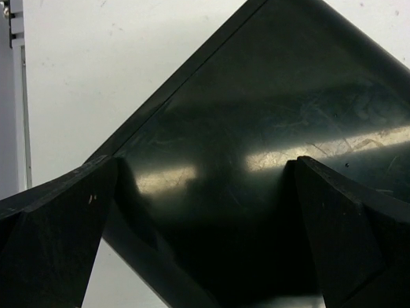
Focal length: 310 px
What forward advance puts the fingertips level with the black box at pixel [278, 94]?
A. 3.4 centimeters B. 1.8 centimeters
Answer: A
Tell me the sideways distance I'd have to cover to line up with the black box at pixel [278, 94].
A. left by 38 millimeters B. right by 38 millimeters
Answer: B
